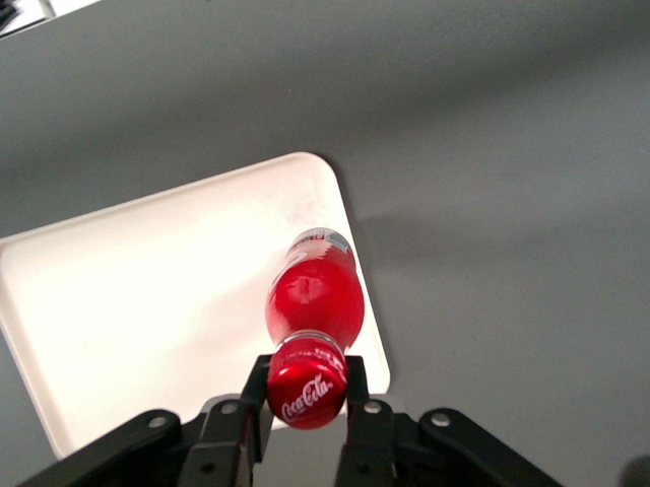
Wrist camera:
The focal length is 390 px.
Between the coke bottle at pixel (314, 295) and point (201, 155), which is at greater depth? point (201, 155)
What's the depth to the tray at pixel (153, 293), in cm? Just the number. 39.7
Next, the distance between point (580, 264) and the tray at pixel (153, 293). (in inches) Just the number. 16.8
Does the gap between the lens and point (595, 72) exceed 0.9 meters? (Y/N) N.
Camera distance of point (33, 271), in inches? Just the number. 15.6
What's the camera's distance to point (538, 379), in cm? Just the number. 40.3
